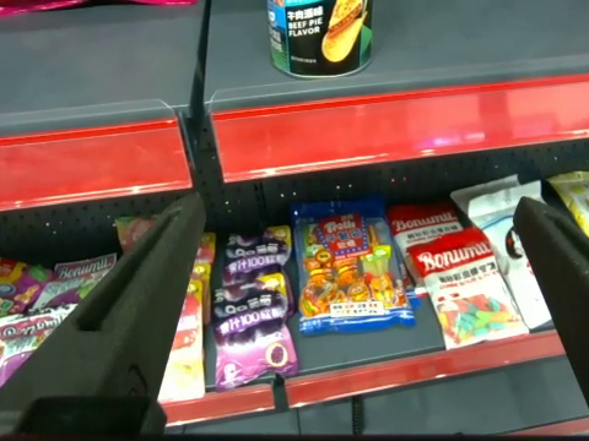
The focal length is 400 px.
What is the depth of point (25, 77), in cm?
25.7
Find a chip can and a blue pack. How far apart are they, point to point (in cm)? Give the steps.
Chip can: at (320, 28), depth ≈ 22.0 cm
Blue pack: at (352, 289), depth ≈ 58.3 cm
Difference in the image plane ≈ 20.1 cm
Depth difference = 58.3 − 22.0 = 36.3 cm
Straight-line distance = √(difference in the image plane² + depth difference²) = √(20.1² + 36.3²) = 41.5 cm
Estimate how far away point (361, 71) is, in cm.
24.3
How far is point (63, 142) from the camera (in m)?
0.220
